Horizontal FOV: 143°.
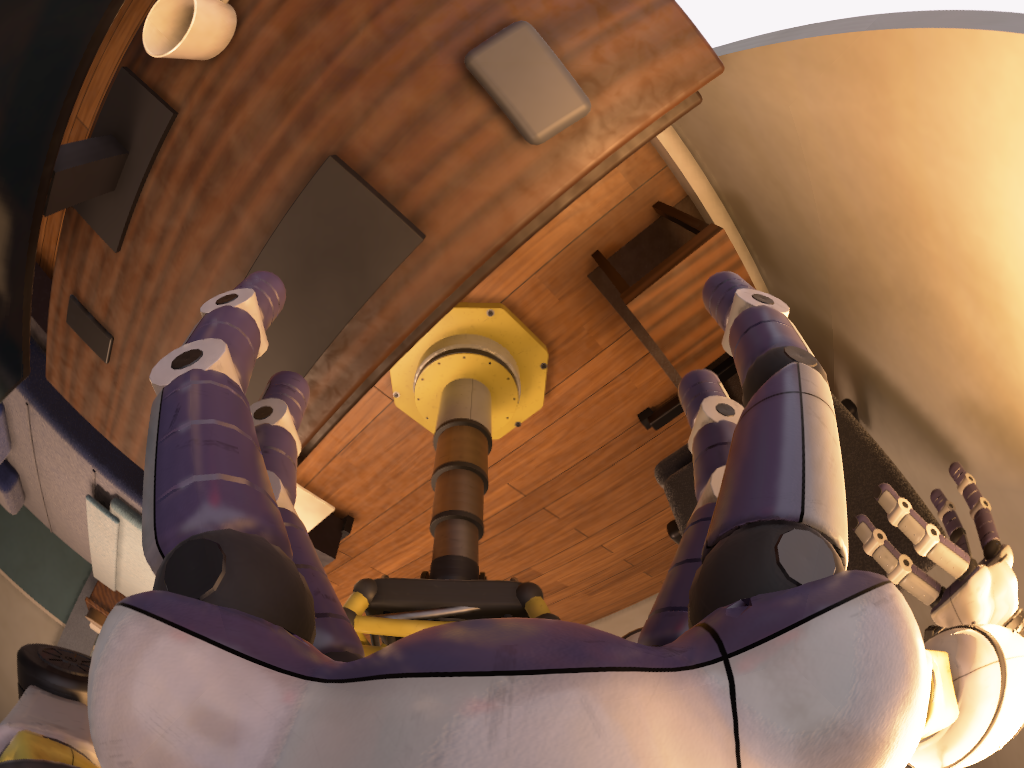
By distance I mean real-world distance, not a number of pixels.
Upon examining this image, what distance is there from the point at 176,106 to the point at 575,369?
1.40 m

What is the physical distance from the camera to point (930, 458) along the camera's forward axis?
615 millimetres

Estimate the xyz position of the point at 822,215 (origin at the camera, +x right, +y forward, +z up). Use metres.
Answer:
(0.608, 0.594, 0.330)

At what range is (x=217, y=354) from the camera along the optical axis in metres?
0.10

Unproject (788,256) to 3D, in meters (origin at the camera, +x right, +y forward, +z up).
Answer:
(0.740, 0.888, 0.341)

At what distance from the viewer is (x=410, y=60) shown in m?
0.36

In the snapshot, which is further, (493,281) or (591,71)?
(493,281)

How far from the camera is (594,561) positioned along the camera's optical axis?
2.27m

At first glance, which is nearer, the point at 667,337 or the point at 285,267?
the point at 285,267

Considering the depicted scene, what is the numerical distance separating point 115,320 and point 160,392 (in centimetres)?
76.4

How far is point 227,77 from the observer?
330 mm

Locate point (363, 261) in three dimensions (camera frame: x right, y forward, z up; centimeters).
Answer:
(-18.5, 47.4, 15.3)

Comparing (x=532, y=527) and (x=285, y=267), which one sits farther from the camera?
(x=532, y=527)

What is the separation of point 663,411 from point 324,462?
58.68 inches

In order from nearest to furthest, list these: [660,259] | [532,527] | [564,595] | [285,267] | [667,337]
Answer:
[285,267] < [667,337] < [660,259] < [532,527] < [564,595]

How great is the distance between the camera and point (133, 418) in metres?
0.62

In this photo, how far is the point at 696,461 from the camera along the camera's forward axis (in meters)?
0.17

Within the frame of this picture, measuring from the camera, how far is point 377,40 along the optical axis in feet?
1.11

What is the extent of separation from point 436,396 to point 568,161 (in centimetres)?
101.4

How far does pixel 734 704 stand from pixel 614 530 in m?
2.26

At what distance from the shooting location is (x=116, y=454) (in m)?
1.14

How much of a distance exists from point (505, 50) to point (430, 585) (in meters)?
0.79

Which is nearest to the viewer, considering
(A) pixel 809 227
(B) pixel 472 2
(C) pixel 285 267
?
(B) pixel 472 2
